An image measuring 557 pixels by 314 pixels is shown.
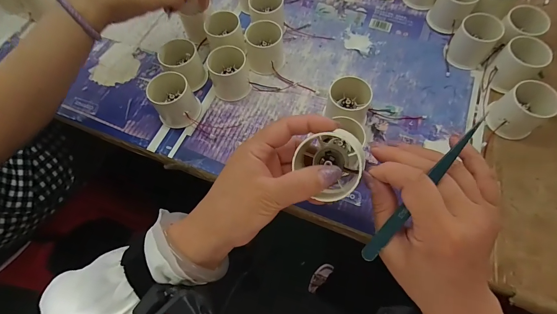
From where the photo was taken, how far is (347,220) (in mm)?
334

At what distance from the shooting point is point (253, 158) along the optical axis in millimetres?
232

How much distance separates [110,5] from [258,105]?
0.203 m

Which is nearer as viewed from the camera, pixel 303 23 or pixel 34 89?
pixel 34 89

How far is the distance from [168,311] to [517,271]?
0.337 metres

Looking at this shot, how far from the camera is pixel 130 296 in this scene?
0.228 meters

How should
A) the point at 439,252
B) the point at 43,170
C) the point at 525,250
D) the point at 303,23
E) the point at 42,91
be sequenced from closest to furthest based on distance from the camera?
the point at 439,252 < the point at 525,250 < the point at 42,91 < the point at 303,23 < the point at 43,170

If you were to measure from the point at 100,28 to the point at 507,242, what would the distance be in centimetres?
51.8

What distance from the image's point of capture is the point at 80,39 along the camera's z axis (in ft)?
1.131

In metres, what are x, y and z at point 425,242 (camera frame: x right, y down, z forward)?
(0.095, 0.055, 0.188)

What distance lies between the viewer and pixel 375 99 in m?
0.399

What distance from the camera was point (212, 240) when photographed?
220 mm

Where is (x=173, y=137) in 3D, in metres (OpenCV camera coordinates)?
(-0.139, -0.026, 0.386)

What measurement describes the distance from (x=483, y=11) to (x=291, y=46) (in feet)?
0.894

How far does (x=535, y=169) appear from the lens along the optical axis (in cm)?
35.0

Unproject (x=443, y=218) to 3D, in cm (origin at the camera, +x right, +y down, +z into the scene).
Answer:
(10.3, 3.9, 18.3)

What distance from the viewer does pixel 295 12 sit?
468mm

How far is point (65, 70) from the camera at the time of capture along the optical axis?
350mm

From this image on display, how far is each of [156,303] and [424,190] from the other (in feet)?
0.668

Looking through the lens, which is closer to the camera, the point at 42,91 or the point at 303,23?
the point at 42,91

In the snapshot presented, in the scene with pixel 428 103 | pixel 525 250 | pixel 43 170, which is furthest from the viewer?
pixel 43 170

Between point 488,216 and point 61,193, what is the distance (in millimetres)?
691
